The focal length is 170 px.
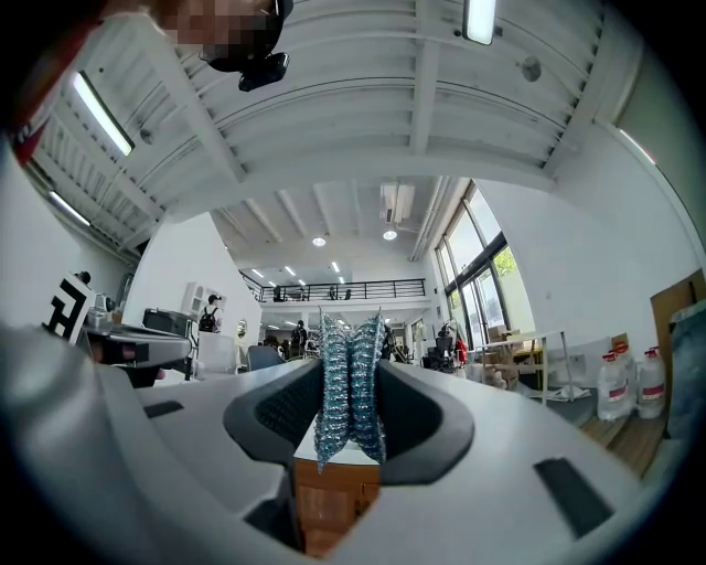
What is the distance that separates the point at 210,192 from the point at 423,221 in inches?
220.43

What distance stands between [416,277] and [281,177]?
645.9cm

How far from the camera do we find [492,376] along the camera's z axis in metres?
1.809

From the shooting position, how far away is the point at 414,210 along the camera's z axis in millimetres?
5464

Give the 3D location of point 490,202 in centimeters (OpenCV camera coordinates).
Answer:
(266.0, -149.9, 252.5)

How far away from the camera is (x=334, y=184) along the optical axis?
17.281 feet

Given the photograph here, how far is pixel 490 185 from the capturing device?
2409mm

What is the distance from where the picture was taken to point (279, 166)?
1.458m

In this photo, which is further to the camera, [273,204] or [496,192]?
[273,204]

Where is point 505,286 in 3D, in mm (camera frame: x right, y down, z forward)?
(3180, 141, 2760)

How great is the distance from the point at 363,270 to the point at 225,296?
5138mm

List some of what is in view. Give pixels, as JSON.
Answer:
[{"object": "scrubber", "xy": [355, 381]}]

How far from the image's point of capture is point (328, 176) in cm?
146.0

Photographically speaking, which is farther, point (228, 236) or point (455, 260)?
point (228, 236)

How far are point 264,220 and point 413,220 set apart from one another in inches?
235.74

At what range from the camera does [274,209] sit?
6.138 meters

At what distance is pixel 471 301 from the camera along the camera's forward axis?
4106 mm

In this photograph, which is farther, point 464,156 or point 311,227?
point 311,227
